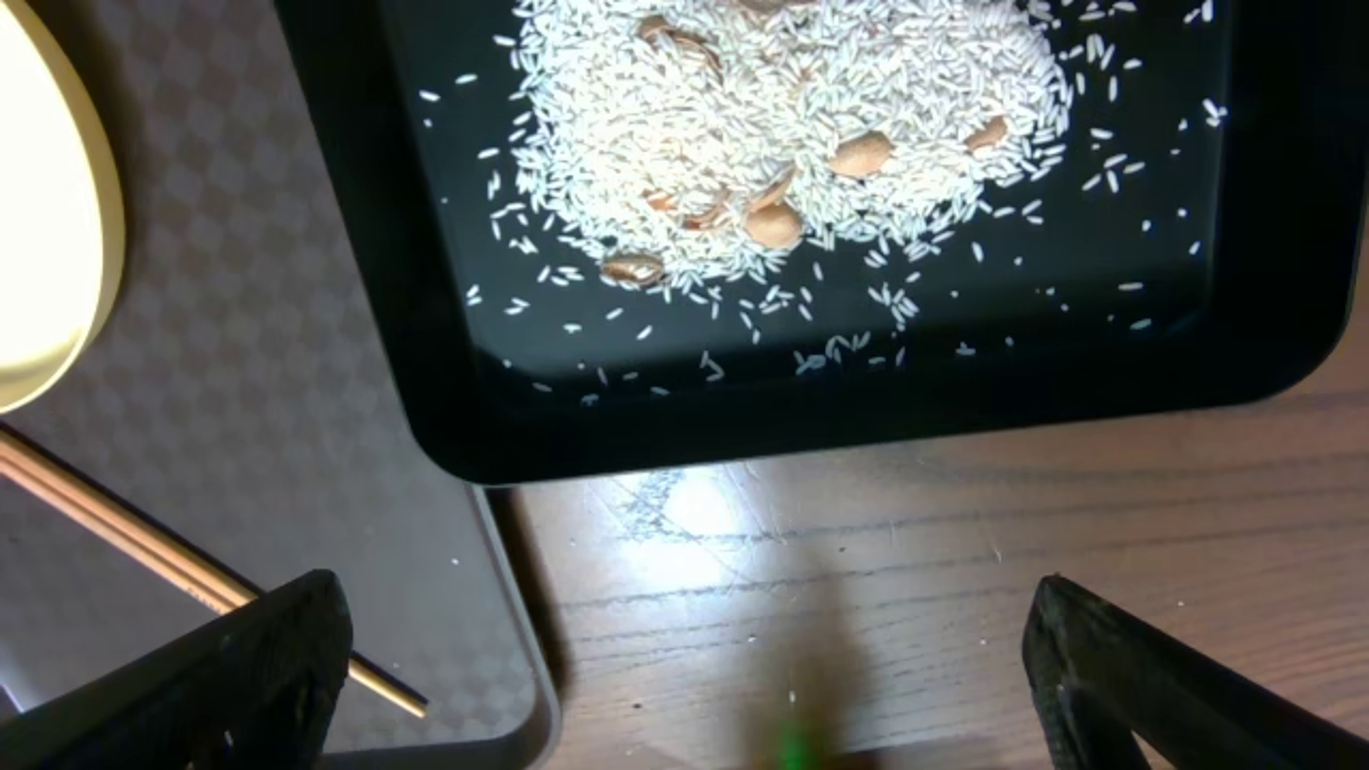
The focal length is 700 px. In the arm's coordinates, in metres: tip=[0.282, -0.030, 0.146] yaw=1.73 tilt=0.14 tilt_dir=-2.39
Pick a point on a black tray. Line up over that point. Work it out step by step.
Black tray: pixel (1243, 302)
Going straight down, the gripper lands at: (714, 343)
Gap right in the picture ~ 0.162 m
Gap up in the picture ~ 0.022 m
Picture right, in the arm's axes = (cos(yaw), sin(yaw)) = (cos(1.73), sin(1.73)) = (-0.159, 0.987)
Picture up, in the arm's axes = (-sin(yaw), cos(yaw)) = (-0.987, -0.159)
Move = gap right * picture right + gap up * picture up = 0.162 * (-0.159, 0.987) + 0.022 * (-0.987, -0.159) = (-0.047, 0.156) m
Goal = tip + move = (0.282, -0.030) + (-0.047, 0.156) = (0.235, 0.126) m
Length of the move = sqrt((-0.047)**2 + 0.156**2) = 0.163 m
Lined up before moving (within 0.02 m)? 0.163 >= 0.02, so no
